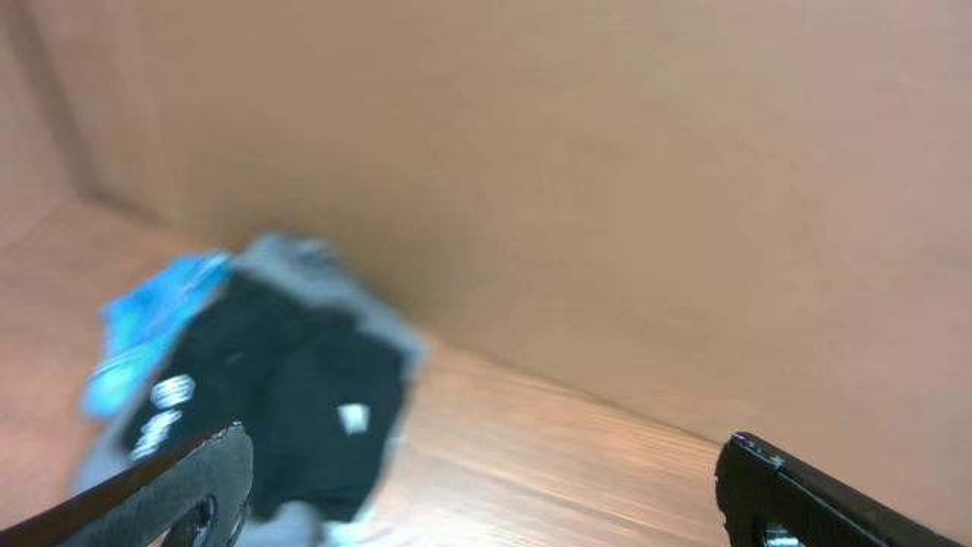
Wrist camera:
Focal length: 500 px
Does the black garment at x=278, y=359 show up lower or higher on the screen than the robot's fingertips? Higher
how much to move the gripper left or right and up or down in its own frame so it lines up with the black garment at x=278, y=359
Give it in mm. 197 mm to the left / 204 mm down
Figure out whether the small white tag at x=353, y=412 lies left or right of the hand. Left
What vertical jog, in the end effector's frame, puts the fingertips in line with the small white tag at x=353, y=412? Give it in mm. 264 mm down
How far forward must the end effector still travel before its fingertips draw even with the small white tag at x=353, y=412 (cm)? Around 30.5 cm
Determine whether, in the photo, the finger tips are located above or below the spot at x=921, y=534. Above
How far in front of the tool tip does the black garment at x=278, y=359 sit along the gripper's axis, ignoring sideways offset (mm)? Around 310 mm
